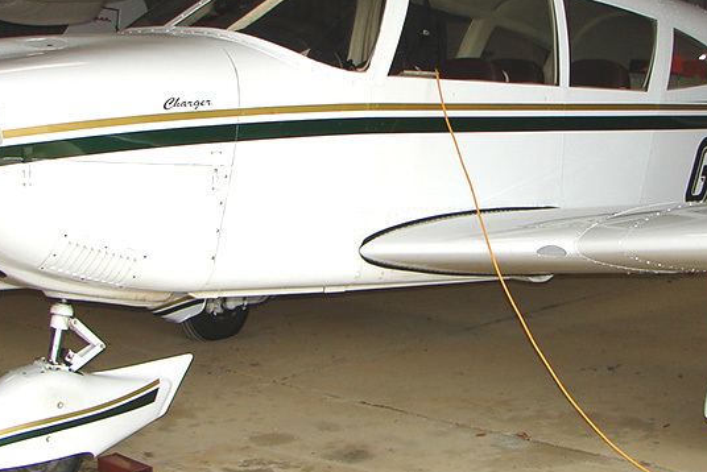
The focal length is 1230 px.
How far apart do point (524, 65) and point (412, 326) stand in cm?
181

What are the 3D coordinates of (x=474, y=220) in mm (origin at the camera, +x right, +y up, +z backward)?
(470, 59, -4762)

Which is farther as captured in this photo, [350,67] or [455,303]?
[455,303]

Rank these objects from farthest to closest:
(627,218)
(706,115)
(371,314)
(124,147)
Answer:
(371,314) → (706,115) → (627,218) → (124,147)

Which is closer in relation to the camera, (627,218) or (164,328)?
(627,218)

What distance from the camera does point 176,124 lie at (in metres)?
4.02

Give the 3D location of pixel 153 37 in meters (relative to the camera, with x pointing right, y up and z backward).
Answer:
(-0.72, 0.72, -4.40)

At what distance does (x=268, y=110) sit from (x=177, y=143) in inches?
15.1

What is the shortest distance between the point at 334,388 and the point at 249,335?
100 cm

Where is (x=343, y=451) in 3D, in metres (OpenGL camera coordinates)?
(-0.03, -0.76, -4.43)

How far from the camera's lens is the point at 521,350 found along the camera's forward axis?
18.9 ft

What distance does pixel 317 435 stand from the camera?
4.61 m

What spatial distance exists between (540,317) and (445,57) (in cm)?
217

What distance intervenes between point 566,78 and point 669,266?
1.10 metres

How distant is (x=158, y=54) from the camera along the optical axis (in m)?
4.10

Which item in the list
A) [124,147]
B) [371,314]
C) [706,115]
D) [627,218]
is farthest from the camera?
[371,314]

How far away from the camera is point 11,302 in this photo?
700cm

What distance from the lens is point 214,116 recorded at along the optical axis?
412cm

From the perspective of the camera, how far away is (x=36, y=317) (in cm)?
667

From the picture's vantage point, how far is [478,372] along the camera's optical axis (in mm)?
5405

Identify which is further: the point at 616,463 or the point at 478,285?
the point at 478,285

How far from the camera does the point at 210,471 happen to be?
13.9ft

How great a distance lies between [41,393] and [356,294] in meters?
3.25
